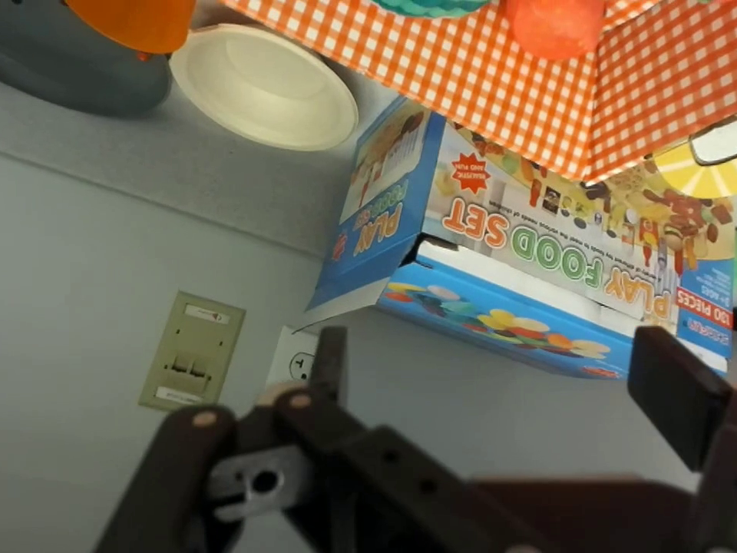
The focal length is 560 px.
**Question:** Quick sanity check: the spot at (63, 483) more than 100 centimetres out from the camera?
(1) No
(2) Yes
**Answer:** 1

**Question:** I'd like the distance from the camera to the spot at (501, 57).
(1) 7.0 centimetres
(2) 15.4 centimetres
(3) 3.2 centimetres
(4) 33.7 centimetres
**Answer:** 4

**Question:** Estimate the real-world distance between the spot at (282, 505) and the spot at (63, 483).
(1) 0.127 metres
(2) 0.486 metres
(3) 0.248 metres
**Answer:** 2

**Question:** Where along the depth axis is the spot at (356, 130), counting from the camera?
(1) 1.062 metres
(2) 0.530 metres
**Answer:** 2

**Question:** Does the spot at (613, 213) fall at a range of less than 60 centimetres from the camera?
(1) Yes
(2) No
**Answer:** 1

